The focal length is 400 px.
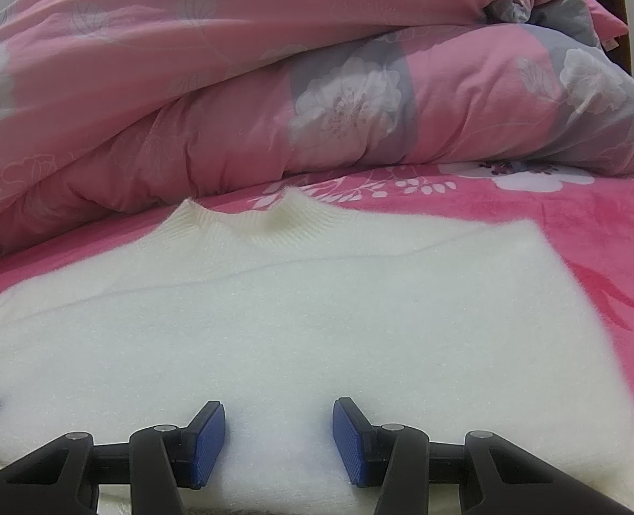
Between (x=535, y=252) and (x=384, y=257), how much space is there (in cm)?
9.6

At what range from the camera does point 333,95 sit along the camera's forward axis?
401 mm

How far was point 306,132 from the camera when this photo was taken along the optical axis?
1.339ft

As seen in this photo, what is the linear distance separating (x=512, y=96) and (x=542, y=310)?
1.078ft

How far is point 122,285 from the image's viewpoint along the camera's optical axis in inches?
10.60

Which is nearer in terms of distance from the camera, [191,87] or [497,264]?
[497,264]

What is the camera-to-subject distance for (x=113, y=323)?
205 millimetres

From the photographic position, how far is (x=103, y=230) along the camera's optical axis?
1.378 feet

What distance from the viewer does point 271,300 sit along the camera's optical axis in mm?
207

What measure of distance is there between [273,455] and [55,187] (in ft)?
1.397

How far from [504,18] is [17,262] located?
0.742m

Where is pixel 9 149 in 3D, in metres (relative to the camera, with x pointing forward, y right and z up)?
(0.325, -0.314, 0.128)

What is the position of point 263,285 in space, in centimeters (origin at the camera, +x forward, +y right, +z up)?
(21.5, -2.8, -1.5)

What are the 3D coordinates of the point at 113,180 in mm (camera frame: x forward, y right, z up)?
(419, -229, 95)

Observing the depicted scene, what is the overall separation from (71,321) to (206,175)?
0.260 meters

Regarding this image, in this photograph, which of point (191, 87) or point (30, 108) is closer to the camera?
point (30, 108)

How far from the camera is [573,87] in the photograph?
39.6 centimetres

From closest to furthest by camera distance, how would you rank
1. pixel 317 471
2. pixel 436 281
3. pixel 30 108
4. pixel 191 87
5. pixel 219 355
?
pixel 317 471, pixel 219 355, pixel 436 281, pixel 30 108, pixel 191 87

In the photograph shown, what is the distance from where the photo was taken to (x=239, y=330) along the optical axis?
0.193 m

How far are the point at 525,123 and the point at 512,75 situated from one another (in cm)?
5.9

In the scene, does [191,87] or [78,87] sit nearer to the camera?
[78,87]

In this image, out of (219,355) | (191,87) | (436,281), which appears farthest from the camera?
(191,87)

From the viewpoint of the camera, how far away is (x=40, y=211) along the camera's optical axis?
0.410m
